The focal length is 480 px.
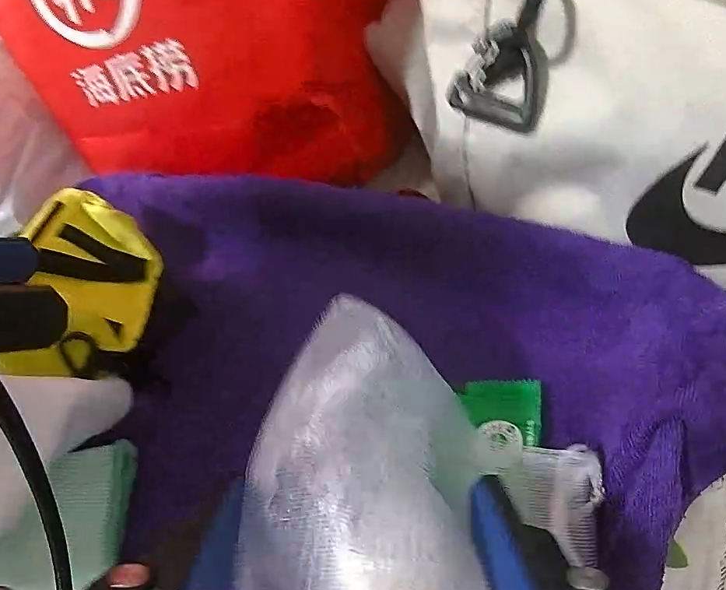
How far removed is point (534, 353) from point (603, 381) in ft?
0.094

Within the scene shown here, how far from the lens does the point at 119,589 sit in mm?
62

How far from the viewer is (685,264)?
5.73 inches

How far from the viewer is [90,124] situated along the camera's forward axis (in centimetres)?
26.0

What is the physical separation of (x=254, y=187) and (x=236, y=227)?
22mm

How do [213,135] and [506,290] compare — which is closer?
[506,290]

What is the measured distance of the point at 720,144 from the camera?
0.397ft

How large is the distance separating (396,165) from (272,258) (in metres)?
0.083

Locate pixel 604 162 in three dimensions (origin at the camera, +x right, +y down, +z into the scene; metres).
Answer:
(0.082, -0.048, 0.147)

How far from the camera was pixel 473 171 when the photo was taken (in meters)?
0.180

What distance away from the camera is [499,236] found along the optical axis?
6.79 inches

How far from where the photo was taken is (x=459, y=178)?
188mm

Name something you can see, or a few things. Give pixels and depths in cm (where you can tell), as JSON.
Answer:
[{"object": "purple towel", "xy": [583, 314], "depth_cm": 15.8}, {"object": "translucent white mesh pouch", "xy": [349, 455]}, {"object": "green packet", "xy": [505, 409], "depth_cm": 15.7}, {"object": "beige Nike bag", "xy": [699, 64], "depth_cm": 11.4}]

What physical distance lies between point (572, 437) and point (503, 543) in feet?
0.238

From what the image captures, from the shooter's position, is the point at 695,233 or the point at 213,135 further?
the point at 213,135

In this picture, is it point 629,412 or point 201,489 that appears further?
point 201,489

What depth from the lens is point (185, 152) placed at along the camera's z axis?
0.815 feet

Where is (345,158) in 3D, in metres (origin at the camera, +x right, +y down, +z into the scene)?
(-0.008, -0.066, 0.225)
